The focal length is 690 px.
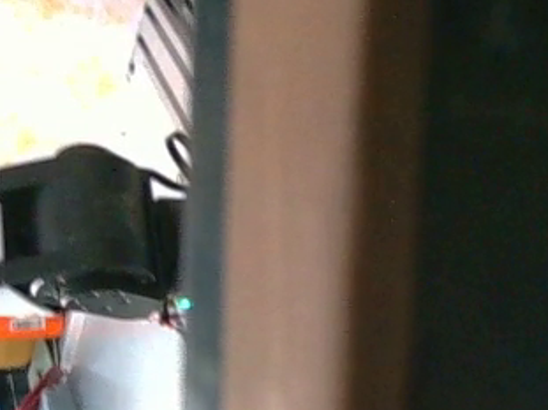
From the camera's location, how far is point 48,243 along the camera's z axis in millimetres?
366

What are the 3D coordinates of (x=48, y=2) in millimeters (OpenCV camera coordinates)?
(-193, -174, 634)

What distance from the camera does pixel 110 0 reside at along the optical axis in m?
0.653

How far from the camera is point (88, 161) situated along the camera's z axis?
1.248 feet

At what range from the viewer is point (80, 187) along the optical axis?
37.3 cm

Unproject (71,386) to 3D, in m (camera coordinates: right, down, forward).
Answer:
(-0.246, 0.223, 0.855)

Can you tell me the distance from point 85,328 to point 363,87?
81.5 cm

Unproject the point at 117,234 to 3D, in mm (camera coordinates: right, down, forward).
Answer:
(-80, 16, 365)

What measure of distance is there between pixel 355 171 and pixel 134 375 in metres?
0.653

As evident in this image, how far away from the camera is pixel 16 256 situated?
0.370 meters

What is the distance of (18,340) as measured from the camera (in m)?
0.946

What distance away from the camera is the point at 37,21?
0.642 metres

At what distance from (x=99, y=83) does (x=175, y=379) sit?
0.302 metres

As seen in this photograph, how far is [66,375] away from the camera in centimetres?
87.0

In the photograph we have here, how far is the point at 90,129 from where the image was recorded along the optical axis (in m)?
0.726
